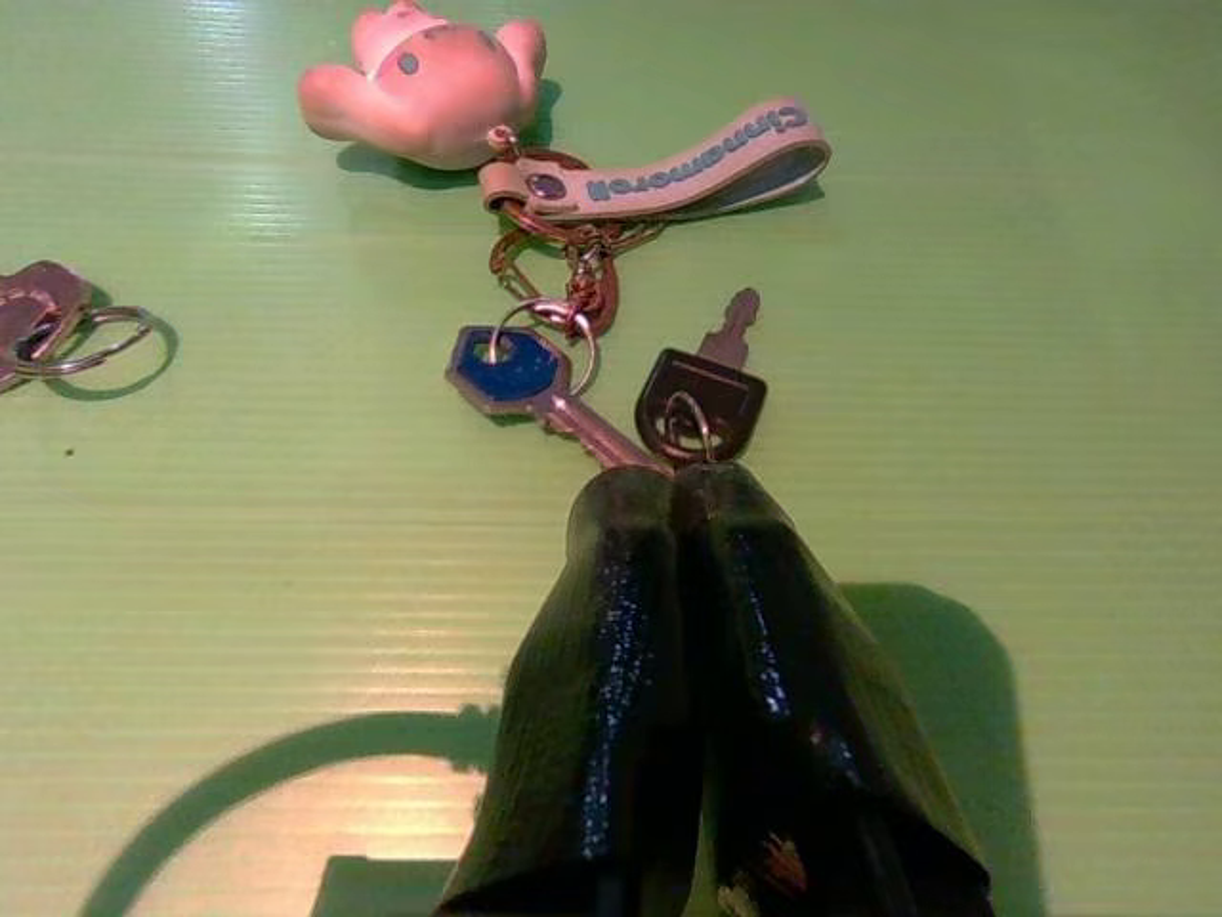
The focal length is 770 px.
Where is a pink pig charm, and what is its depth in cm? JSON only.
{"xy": [434, 81], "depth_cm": 15.0}
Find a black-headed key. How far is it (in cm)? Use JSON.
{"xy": [711, 377], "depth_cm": 13.8}
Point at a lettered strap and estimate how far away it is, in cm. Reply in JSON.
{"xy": [760, 157], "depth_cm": 15.2}
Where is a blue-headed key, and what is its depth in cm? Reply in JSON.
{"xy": [524, 383], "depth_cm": 13.6}
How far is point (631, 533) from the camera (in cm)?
7.7
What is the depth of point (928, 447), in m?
0.137
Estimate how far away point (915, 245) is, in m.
0.163
